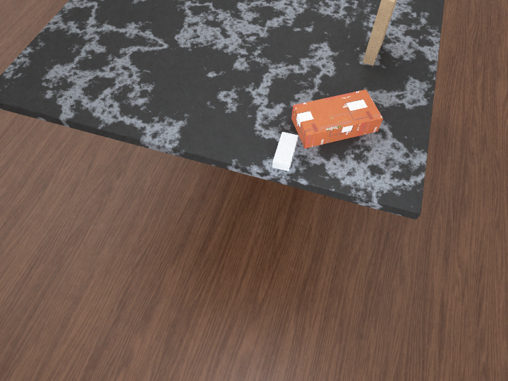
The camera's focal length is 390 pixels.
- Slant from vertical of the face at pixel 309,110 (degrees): 90
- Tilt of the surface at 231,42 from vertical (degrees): 90
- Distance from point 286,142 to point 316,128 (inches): 3
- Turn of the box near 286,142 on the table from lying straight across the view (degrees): 74
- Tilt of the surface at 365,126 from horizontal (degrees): 90
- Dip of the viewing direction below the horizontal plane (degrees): 59
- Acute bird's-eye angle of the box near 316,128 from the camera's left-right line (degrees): 16
